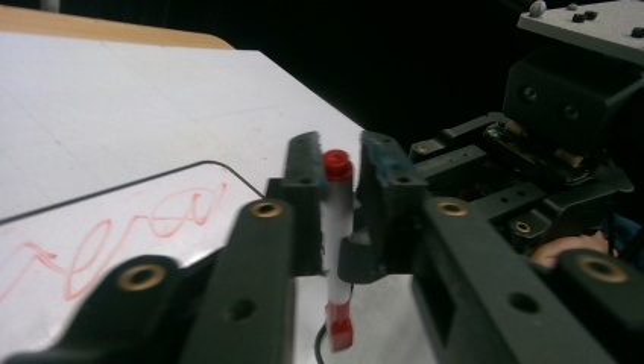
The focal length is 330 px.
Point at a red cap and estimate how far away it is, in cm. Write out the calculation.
Pixel: (339, 167)
Edge pixels: (337, 149), (337, 181)
Apparent size = 181 - 149 = 32 px
Physical size ≈ 1.0 cm
Depth = focal length · physical size / apparent size = 330 · 1.0 / 32 = 10.3 cm
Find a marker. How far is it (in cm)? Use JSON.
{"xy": [336, 210], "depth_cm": 10.6}
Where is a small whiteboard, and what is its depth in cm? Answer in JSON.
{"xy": [166, 216], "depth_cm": 21.7}
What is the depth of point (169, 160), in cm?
26.5
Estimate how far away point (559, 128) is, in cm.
13.6
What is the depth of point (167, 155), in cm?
26.8
